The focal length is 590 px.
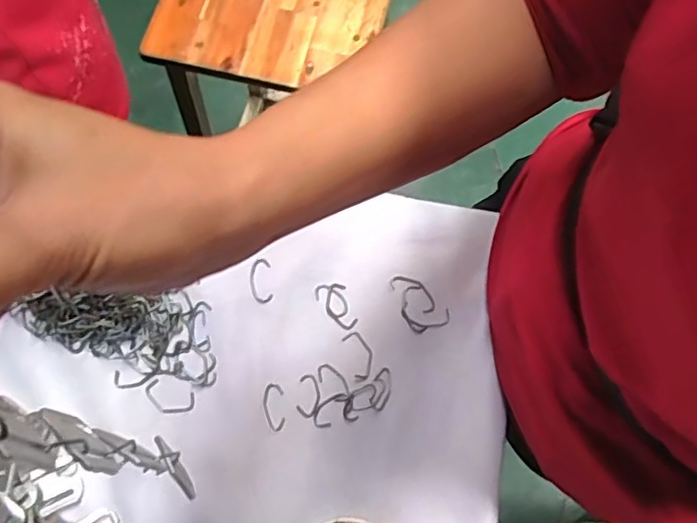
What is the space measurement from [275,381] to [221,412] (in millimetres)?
48

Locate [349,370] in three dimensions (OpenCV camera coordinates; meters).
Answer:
(0.001, 0.088, 0.477)

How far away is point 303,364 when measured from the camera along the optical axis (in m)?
0.478

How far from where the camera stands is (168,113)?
4.826 ft

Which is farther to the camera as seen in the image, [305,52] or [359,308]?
[305,52]

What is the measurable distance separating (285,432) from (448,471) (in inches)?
5.07

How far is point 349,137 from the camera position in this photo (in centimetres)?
22.0

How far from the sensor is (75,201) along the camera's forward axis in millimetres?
153

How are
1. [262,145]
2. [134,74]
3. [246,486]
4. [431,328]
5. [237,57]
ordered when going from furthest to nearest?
1. [134,74]
2. [237,57]
3. [431,328]
4. [246,486]
5. [262,145]

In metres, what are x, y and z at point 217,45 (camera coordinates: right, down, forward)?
(-0.175, -0.287, 0.788)

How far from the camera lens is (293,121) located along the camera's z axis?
0.670 ft

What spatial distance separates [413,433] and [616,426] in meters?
0.165

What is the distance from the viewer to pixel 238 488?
44.0 cm

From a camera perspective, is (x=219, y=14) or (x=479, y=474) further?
(x=219, y=14)

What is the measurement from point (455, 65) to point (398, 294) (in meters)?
0.268

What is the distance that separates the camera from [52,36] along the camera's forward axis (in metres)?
0.526

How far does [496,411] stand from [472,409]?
0.062 feet

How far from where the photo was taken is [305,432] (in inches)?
18.11

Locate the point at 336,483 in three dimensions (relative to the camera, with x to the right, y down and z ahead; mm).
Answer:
(-9, 169, 450)

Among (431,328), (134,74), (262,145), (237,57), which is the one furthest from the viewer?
(134,74)

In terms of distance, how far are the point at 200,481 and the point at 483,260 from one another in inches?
11.23

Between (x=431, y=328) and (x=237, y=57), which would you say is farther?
(x=237, y=57)

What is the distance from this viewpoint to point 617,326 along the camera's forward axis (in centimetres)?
29.0
